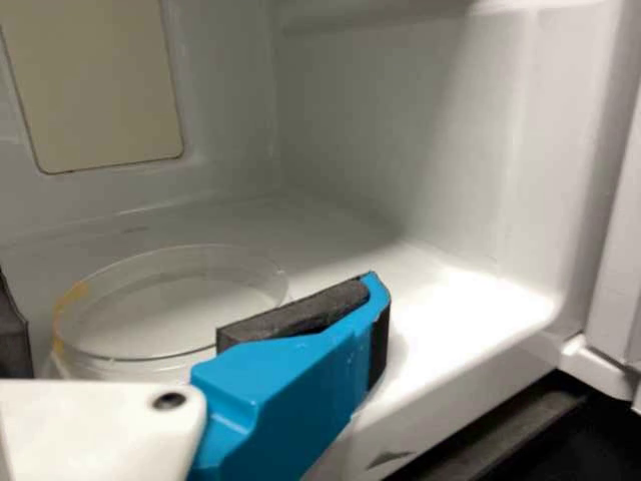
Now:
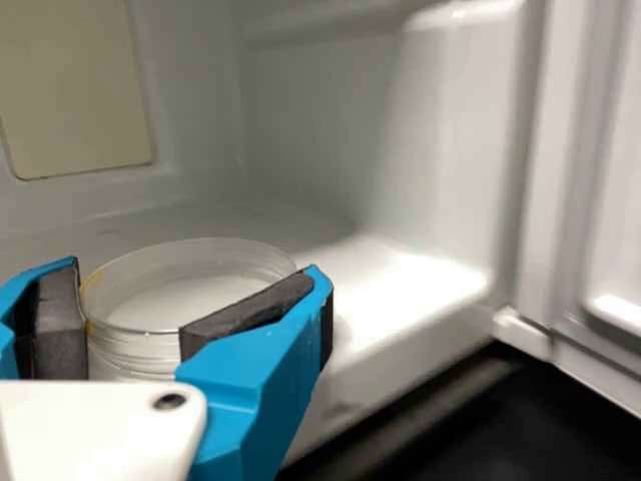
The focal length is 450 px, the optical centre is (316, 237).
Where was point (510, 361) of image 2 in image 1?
[573, 395]
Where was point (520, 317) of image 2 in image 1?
[589, 347]
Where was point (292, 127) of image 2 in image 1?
[331, 122]
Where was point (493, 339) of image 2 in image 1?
[555, 369]
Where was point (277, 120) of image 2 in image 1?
[315, 114]
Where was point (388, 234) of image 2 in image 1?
[436, 245]
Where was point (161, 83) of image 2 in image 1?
[193, 72]
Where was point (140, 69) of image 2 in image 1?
[171, 57]
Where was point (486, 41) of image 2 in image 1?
[574, 29]
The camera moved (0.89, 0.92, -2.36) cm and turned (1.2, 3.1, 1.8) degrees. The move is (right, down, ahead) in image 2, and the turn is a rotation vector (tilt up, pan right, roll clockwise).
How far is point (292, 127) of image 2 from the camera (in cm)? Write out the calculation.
In image 1: (331, 122)
Lens distortion: small
Without the rotation = (331, 122) rotated by (-1.2, -3.1, -1.8) degrees = (303, 132)
Disparity in x = 303 - 292 = 11 px
Pixels from centre = 303 - 316 = -13 px
Depth = (focal length * move right - pixels from centre * move ahead) / disparity = (450 * 0.89 - (-13) * (-2.36)) / 11 = (400.5 - 30.68) / 11 = 369.82 / 11 = 33.6 cm
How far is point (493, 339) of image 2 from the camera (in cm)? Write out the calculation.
In image 1: (555, 369)
Lens distortion: small
Without the rotation = (555, 369) rotated by (-1.2, -3.1, -1.8) degrees = (530, 369)
Disparity in x = 530 - 493 = 37 px
Pixels from centre = 530 - 316 = 214 px
Depth = (focal length * move right - pixels from centre * move ahead) / disparity = (450 * 0.89 - 214 * (-2.36)) / 37 = (400.5 - (-505.04)) / 37 = 905.54 / 37 = 24.5 cm
